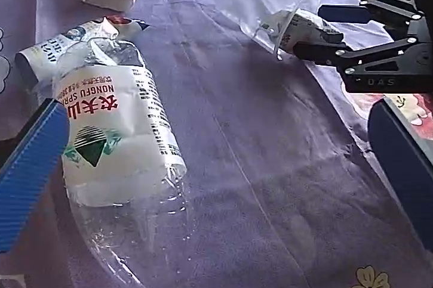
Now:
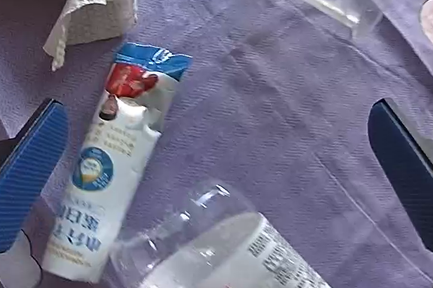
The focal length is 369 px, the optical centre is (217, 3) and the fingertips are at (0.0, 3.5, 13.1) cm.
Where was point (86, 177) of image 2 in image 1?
[70, 33]
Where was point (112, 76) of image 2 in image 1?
[108, 14]
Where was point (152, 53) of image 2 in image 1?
[132, 16]
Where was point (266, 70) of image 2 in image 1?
[200, 58]
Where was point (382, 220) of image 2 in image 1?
[257, 185]
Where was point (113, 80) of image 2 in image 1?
[107, 15]
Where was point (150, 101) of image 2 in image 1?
[121, 29]
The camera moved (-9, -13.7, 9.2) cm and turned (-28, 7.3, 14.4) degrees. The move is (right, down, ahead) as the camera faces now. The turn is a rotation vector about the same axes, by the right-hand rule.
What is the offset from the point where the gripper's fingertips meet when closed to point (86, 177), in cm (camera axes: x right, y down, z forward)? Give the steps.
In image 1: (70, 33)
Lens distortion: noticeable, but triangulation still works here
Corrected for the turn = (70, 33) rotated by (28, -7.3, -14.4) degrees = (-10, -109)
Disparity in y = -109 − 177 = -286 px
Pixels from centre = -109 − 3 = -112 px
Depth = (focal length × move down − pixels from centre × move ahead) / disparity = (369 × (-13.7) − (-112) × 9.2) / (-286) = (-5055.3 − (-1030.4)) / (-286) = -4024.9 / (-286) = 14.1 cm
Right of the camera ≈ -5.7 cm
Down from the camera ≈ 7.6 cm
From the fingertips = (right, down, depth) − fingertips = (-5.7, 7.6, 14.1) − (0.0, 3.5, 13.1) = (-5.7, 4.1, 1.0) cm
If I closed now, would that point be between the fingertips? no
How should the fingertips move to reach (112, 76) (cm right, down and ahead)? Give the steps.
In image 1: (108, 14)
Lens distortion: small
Corrected for the turn = (108, 14) rotated by (28, -7.3, -14.4) degrees = (23, -142)
Disparity in y = -142 − 76 = -218 px
Pixels from centre = -142 − 3 = -145 px
Depth = (focal length × move down − pixels from centre × move ahead) / disparity = (369 × (-13.7) − (-145) × 9.2) / (-218) = (-5055.3 − (-1334)) / (-218) = -3721.3 / (-218) = 17.1 cm
Right of the camera ≈ -5.1 cm
Down from the camera ≈ 3.6 cm
From the fingertips = (right, down, depth) − fingertips = (-5.1, 3.6, 17.1) − (0.0, 3.5, 13.1) = (-5.1, 0.1, 4.0) cm
If I closed now, would that point be between the fingertips? no
